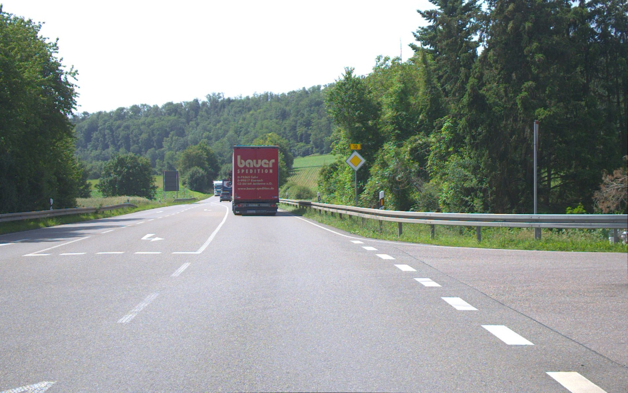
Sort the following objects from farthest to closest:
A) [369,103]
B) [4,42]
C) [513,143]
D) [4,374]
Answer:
[369,103] → [4,42] → [513,143] → [4,374]

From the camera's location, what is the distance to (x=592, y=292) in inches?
607

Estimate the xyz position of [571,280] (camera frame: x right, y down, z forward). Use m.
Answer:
(4.05, 1.36, 17.48)

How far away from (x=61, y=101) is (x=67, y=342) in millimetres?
49087

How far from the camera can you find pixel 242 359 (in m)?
9.44

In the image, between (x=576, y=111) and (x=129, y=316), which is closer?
(x=129, y=316)

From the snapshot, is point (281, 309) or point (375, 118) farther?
point (375, 118)

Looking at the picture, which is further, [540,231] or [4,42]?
[4,42]

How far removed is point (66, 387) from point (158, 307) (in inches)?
199

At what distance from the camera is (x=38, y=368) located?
29.5 feet

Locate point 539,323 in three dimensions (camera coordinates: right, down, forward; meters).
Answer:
(2.46, 1.41, 12.12)

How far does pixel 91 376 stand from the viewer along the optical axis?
28.4 feet

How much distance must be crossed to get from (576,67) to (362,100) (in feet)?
70.7

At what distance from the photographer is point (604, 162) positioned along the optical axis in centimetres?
4343

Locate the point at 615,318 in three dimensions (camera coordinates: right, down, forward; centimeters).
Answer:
(339, 140, 1255)

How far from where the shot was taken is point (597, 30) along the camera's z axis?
47.5 meters

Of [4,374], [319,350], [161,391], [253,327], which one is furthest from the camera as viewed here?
[253,327]

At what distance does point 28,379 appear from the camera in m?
8.43

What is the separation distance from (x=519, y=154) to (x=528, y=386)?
33.5 m

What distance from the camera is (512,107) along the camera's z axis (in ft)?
134

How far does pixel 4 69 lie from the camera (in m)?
47.0

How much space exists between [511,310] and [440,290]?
256cm

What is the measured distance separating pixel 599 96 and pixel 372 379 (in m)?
40.1
